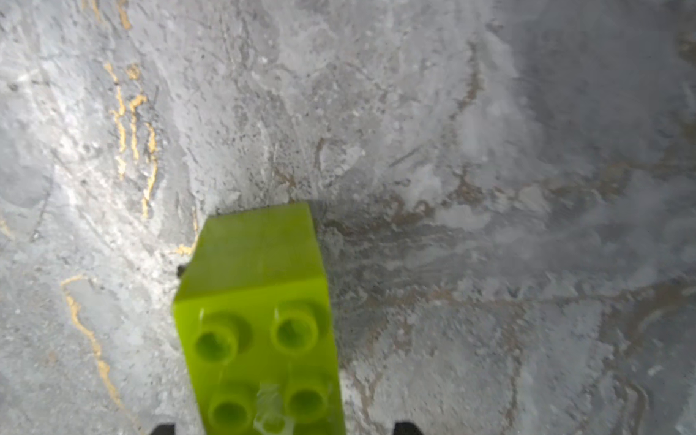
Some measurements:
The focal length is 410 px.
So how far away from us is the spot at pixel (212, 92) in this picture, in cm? 11.0 cm
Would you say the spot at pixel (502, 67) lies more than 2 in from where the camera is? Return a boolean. true
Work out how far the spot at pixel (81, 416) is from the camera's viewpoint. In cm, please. 13.5 cm
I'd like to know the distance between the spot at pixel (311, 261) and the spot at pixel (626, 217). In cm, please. 11.6 cm
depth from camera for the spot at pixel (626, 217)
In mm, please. 149 mm
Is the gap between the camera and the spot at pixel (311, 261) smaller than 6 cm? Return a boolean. false
